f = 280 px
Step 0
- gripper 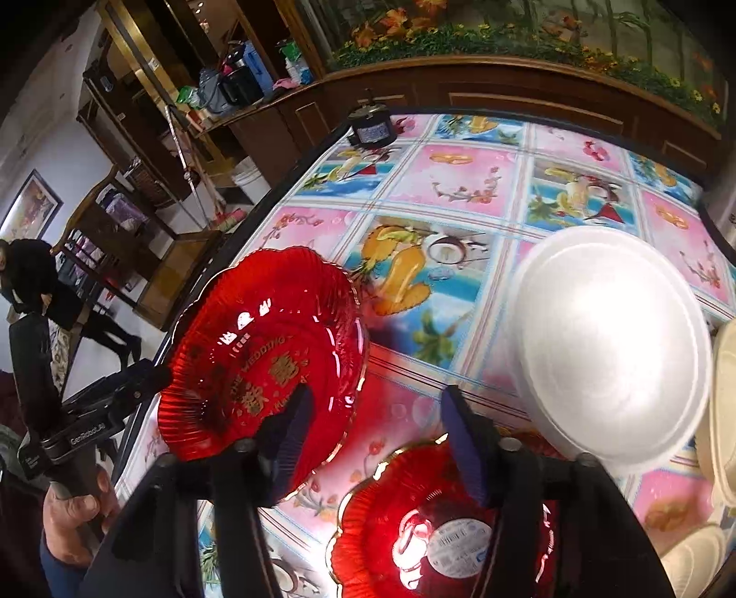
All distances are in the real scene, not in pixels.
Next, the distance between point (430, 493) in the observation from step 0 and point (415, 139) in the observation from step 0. Around 40.7cm.
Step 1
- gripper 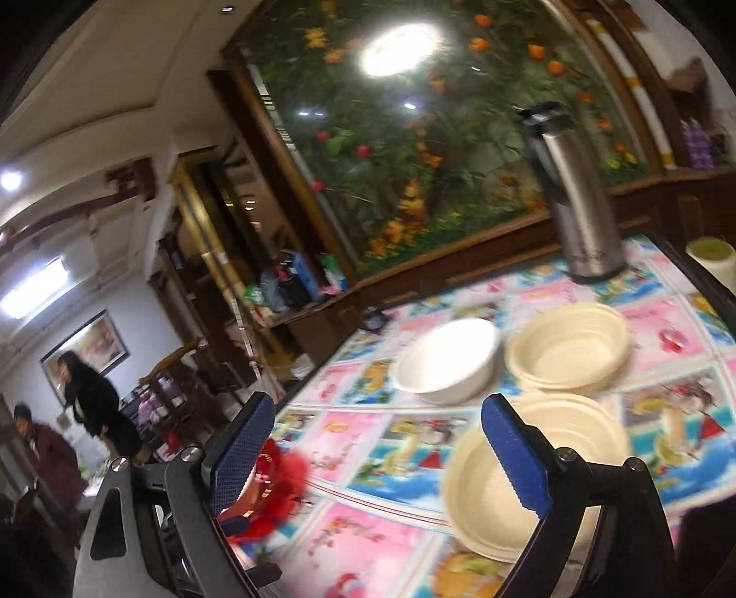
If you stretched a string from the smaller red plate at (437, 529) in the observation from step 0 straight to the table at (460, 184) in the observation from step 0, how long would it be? Roughly 30.6cm in a straight line.
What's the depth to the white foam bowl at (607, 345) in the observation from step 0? Looks like 14.9cm.
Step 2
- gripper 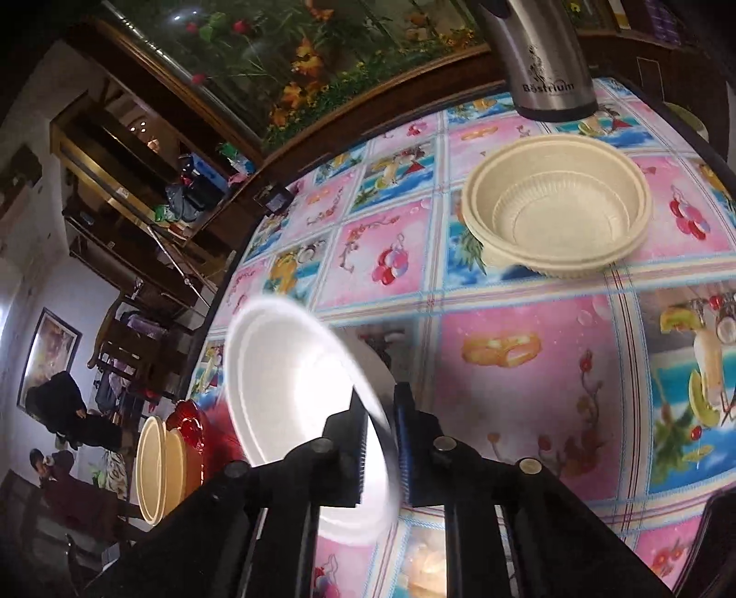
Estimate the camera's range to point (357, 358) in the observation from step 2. Close to 11.4cm.
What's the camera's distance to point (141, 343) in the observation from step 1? About 360.8cm.
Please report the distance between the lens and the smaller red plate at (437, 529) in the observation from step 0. I'd estimate 13.4cm.
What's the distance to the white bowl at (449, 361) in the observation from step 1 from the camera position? The depth is 40.9cm.
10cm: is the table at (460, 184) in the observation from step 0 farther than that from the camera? yes
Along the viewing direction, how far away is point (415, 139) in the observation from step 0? Estimated at 34.0cm.
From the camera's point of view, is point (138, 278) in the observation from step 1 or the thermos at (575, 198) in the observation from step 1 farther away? Farther: point (138, 278) in the observation from step 1
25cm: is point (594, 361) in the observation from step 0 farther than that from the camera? no
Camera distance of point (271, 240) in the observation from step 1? Estimated at 239.1cm.
